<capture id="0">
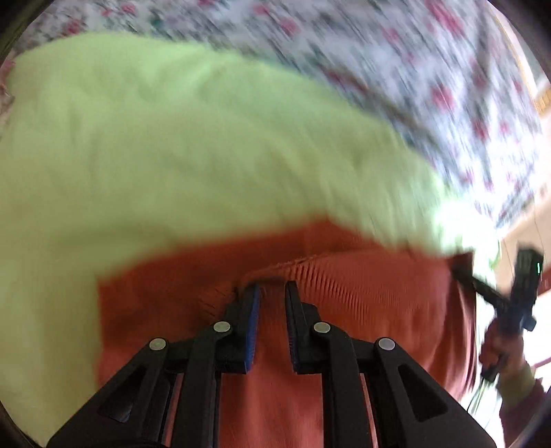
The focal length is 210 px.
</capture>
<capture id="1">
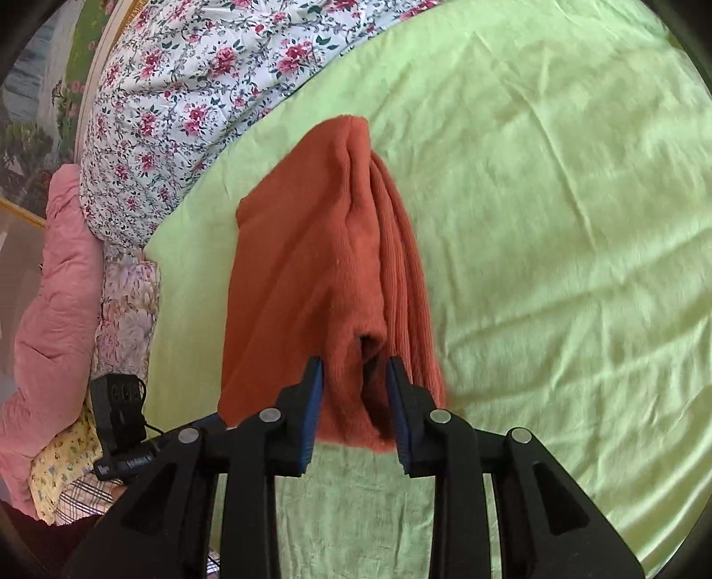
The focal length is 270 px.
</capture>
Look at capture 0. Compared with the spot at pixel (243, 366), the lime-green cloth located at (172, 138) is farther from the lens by 59 mm.
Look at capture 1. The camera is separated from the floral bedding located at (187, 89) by 253 mm.
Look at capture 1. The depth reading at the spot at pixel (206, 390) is 354 mm.
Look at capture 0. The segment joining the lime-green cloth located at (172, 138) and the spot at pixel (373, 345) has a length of 162 mm.
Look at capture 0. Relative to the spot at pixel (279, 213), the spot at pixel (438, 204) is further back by 73 mm.
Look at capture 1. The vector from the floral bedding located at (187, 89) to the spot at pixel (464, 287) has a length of 429 mm.
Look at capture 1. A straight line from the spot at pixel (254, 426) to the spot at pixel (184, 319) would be 509 mm long.
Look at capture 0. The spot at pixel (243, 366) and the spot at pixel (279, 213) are 110 mm apart.
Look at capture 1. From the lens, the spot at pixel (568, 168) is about 115 mm away.
